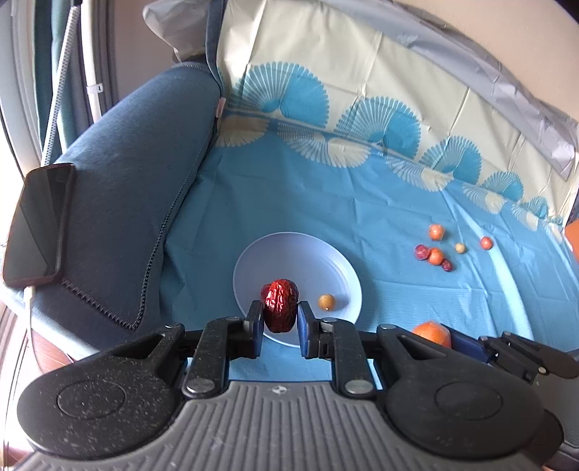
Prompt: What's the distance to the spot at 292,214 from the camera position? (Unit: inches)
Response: about 20.0 in

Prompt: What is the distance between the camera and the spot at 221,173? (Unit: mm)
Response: about 543 mm

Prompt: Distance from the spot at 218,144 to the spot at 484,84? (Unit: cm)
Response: about 80.1 cm

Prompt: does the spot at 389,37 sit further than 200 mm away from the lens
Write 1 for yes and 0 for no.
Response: 1

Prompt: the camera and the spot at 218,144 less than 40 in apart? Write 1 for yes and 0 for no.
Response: 1

